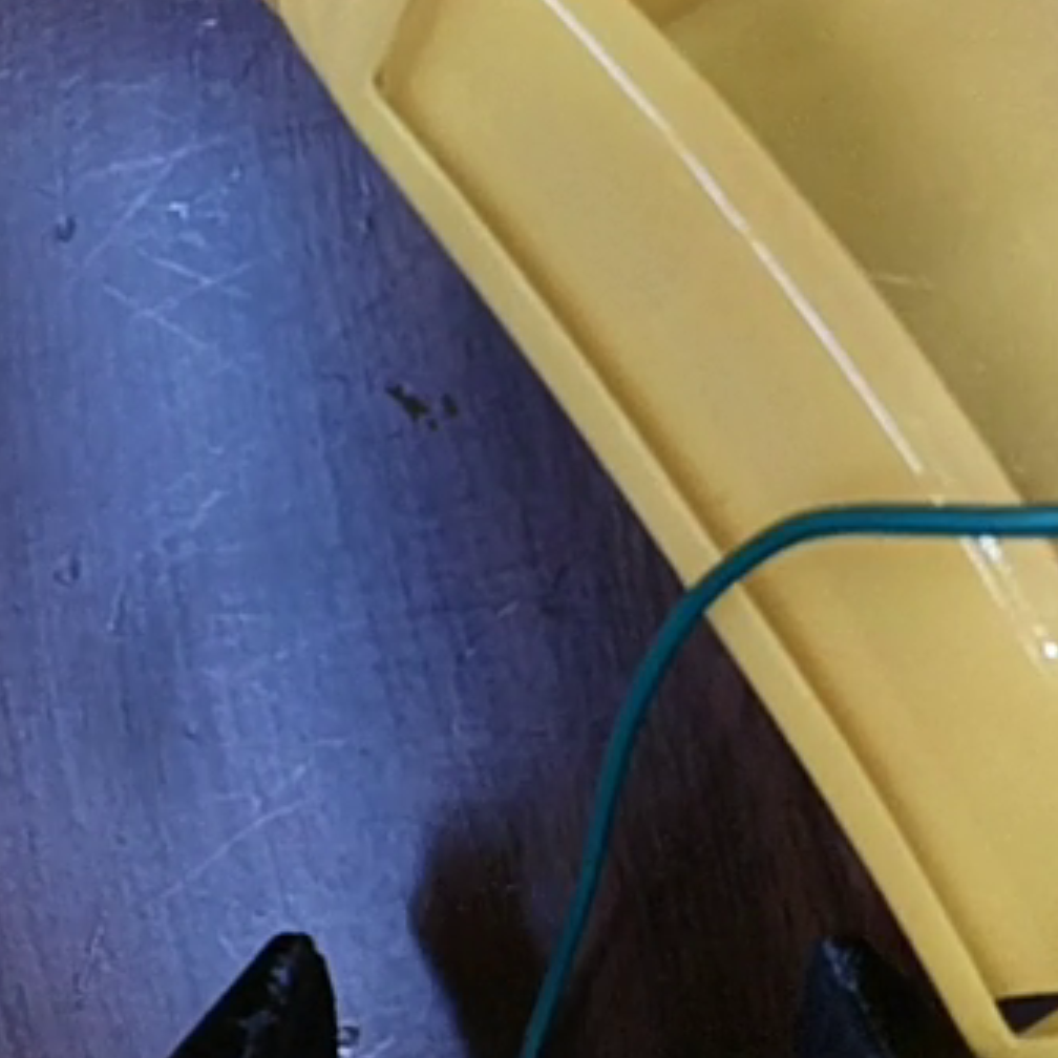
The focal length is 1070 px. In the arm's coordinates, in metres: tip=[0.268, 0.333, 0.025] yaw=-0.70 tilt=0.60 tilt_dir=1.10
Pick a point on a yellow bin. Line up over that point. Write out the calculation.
Yellow bin: at (933, 86)
Going straight down, the gripper lands at: (582, 957)
Gap right in the picture ≈ 0.042 m
Gap up in the picture ≈ 0.090 m
Picture right, in the arm's axes = (cos(yaw), sin(yaw)) = (cos(-0.70), sin(-0.70)) = (0.765, -0.644)
Picture up, in the arm's axes = (-sin(yaw), cos(yaw)) = (0.644, 0.765)
Move = gap right × picture right + gap up × picture up = 0.042 × (0.765, -0.644) + 0.090 × (0.644, 0.765) = (0.090, 0.042) m
New position = tip + move = (0.268, 0.333) + (0.090, 0.042) = (0.358, 0.375) m
Distance to move = √(0.090² + 0.042²) = 0.099 m
Lined up before the move (within 0.02 m)? 0.099 ≥ 0.02, so no
